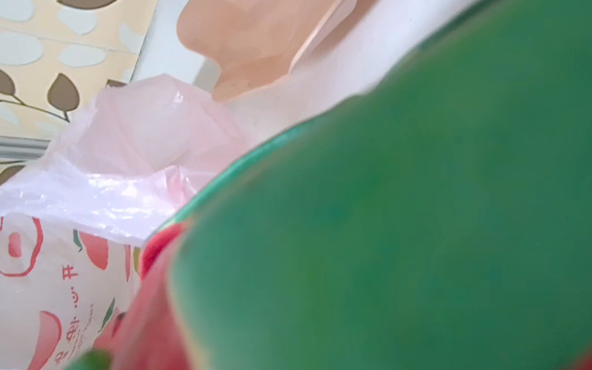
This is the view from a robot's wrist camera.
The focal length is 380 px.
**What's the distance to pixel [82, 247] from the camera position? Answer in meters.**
0.369 m

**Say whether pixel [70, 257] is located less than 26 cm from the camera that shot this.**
no

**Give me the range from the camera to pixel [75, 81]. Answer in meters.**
0.737 m

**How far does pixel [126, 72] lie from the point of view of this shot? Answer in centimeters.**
74.8 cm

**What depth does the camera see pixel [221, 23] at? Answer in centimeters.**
30.2 cm

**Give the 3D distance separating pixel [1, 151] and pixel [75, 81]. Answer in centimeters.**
25.5 cm

